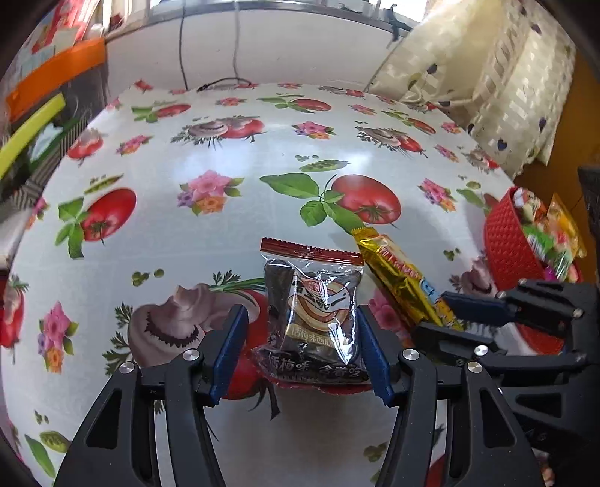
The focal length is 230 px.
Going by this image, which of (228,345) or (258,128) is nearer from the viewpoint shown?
(228,345)

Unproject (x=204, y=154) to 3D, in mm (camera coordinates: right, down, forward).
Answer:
(-98, -102, 213)

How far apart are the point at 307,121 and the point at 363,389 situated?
315 mm

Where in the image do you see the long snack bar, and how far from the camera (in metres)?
(401, 277), 0.128 metres

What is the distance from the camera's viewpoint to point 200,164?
20.3 cm

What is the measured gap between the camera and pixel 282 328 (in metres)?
0.100

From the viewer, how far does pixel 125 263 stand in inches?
5.21

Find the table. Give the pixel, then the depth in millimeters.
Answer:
(225, 157), 212 millimeters

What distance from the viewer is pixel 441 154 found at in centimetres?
30.6

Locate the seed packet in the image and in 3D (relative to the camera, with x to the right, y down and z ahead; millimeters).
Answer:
(313, 318), at (7, 31, 103)

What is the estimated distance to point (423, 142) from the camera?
32.1cm

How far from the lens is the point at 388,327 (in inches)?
5.19

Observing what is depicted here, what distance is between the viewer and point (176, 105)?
30.8 centimetres

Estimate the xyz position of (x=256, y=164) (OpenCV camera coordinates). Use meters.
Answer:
(-0.041, -0.084, 0.210)

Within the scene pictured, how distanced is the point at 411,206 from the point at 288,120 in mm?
201

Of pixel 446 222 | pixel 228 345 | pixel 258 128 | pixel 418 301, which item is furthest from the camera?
pixel 258 128

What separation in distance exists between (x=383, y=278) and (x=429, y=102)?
2.025ft

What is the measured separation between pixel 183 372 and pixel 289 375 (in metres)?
0.046

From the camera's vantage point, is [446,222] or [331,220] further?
[446,222]

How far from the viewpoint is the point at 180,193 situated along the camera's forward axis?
6.94 inches
